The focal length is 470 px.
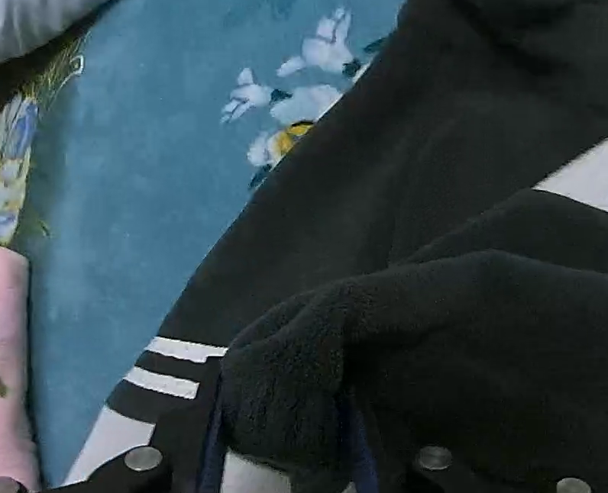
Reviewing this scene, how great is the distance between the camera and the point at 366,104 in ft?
0.617

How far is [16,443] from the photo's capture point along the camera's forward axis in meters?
0.283

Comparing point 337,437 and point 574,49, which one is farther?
point 574,49

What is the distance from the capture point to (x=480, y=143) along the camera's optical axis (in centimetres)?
19.3

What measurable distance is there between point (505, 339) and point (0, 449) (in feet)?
1.132

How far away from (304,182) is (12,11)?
1.623ft

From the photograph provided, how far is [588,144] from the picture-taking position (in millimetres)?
166

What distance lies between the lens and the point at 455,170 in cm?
19.6

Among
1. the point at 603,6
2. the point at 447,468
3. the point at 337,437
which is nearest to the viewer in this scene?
the point at 447,468

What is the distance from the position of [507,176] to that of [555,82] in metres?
0.050

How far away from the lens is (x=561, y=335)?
0.375ft

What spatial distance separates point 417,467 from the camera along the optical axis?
7.3 cm

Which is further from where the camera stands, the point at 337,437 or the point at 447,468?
the point at 337,437

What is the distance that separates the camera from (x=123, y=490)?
0.064 m

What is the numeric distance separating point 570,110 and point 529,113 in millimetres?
19

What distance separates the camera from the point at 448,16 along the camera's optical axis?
183mm

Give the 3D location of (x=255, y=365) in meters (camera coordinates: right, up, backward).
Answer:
(-0.010, -0.026, -0.100)

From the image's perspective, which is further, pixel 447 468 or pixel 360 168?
pixel 360 168

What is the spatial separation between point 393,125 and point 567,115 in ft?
0.255

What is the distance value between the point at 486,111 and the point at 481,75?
1.8 cm

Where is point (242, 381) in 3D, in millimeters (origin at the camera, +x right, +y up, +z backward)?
(-13, -29, -98)

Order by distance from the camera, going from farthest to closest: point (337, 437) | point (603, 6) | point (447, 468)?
point (603, 6) > point (337, 437) > point (447, 468)

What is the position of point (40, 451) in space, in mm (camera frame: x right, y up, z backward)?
(-208, -165, -306)
